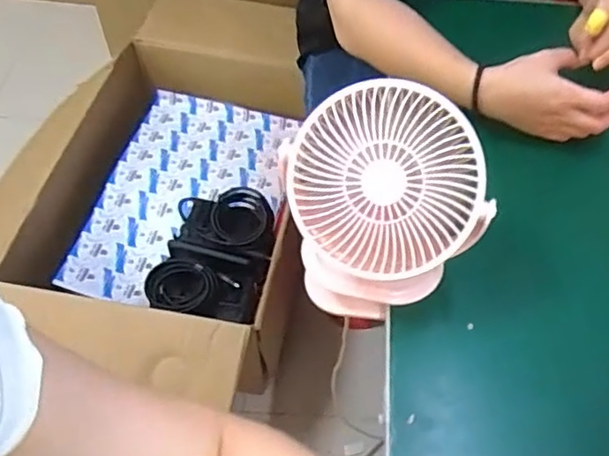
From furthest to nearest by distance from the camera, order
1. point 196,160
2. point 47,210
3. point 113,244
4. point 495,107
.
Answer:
point 47,210, point 196,160, point 113,244, point 495,107

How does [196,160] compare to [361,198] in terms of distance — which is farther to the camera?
[196,160]

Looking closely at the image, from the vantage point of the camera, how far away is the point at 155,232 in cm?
126.7

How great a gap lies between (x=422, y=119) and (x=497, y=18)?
0.429m

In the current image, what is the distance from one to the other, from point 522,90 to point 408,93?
8.02 inches

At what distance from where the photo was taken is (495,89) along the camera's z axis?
1.947 ft

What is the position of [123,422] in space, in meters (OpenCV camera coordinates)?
(-0.099, 0.108, 0.332)

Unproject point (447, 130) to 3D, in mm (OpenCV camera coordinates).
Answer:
(109, -74, 451)

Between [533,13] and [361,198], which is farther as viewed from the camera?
[533,13]

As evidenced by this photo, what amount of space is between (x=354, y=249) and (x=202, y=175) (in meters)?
0.926

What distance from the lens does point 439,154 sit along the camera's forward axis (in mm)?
450

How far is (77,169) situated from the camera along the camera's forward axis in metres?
1.722

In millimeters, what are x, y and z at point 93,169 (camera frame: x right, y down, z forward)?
(-588, -160, 1764)

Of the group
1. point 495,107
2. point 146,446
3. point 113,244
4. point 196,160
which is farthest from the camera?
point 196,160

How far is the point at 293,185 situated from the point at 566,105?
305 mm

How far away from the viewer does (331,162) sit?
46.7 cm

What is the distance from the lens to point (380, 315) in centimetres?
54.0

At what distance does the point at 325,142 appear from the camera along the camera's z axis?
471 mm

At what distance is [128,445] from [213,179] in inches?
41.69

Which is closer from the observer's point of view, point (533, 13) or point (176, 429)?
point (176, 429)

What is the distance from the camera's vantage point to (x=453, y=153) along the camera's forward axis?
1.475 feet

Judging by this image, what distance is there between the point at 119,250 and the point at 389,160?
0.899m

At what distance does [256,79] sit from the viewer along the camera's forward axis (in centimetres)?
143.1
